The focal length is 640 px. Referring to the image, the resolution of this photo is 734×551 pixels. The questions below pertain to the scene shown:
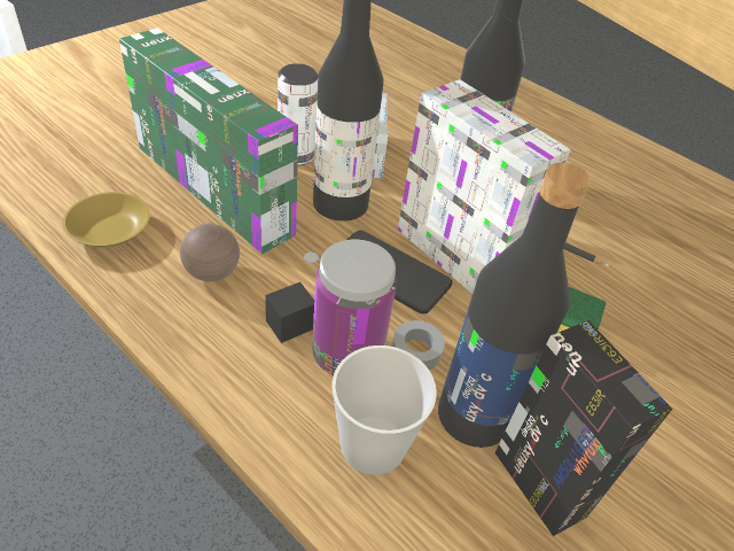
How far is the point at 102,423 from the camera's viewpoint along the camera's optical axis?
4.353 ft

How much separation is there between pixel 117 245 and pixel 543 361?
506 millimetres

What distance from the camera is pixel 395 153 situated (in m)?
0.96

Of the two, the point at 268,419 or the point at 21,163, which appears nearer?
the point at 268,419

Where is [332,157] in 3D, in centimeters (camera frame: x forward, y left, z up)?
(77.4, 4.2, 14.3)

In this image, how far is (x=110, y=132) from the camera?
3.053 ft

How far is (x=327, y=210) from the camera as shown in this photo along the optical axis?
32.84 inches

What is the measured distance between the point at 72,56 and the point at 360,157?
24.03 inches

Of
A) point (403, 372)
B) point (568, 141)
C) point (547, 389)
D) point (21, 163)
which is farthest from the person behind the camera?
point (568, 141)

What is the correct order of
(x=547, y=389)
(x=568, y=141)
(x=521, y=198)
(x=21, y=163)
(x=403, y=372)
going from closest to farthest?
(x=547, y=389) < (x=403, y=372) < (x=521, y=198) < (x=21, y=163) < (x=568, y=141)

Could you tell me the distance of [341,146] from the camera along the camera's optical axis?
2.489 feet

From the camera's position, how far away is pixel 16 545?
1143mm

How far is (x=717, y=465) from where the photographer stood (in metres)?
0.64

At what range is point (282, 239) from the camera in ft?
2.61

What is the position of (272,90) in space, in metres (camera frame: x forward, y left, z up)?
(1.055, 0.157, 0.307)

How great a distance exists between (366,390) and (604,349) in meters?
0.23

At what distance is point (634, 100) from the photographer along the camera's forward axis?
2515mm

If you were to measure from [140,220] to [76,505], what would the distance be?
701 millimetres

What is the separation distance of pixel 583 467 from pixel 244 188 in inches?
18.26

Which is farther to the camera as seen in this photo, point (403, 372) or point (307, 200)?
point (307, 200)

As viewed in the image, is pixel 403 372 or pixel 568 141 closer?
pixel 403 372

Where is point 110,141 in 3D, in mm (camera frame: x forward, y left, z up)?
(915, 368, 192)

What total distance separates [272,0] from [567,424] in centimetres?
110.1
